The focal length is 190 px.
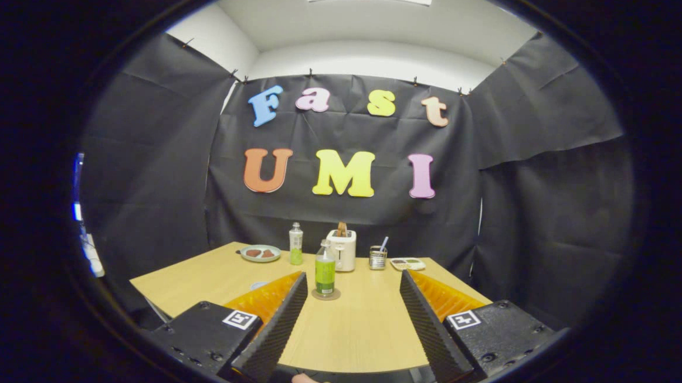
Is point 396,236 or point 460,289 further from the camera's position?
point 396,236

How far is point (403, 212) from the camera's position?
101.0cm

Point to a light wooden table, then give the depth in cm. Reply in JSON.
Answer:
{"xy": [351, 335], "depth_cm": 29.8}

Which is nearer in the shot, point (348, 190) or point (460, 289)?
point (460, 289)

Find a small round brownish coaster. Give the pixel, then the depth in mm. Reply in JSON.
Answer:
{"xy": [326, 294], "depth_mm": 505}

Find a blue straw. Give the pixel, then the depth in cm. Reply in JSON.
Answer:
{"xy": [384, 243], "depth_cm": 83.6}

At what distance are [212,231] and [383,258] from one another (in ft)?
3.537

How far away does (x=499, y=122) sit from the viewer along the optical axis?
2.455 feet

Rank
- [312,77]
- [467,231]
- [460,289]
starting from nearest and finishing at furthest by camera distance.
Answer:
[460,289]
[467,231]
[312,77]

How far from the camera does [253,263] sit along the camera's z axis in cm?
69.9

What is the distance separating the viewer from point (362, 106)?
112.4cm

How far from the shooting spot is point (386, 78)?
1149 millimetres

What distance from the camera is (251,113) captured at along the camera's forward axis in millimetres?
1139

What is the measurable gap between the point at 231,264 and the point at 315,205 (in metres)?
0.578

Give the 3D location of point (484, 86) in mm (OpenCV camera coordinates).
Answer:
(974, -871, 811)

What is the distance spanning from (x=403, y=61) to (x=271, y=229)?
69.32 inches

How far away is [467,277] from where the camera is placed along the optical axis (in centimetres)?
90.2

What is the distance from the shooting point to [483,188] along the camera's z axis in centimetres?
94.1

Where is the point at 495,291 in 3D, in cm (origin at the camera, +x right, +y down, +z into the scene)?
(85.7, 64.4, 62.7)

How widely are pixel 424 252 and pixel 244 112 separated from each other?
161.4 cm
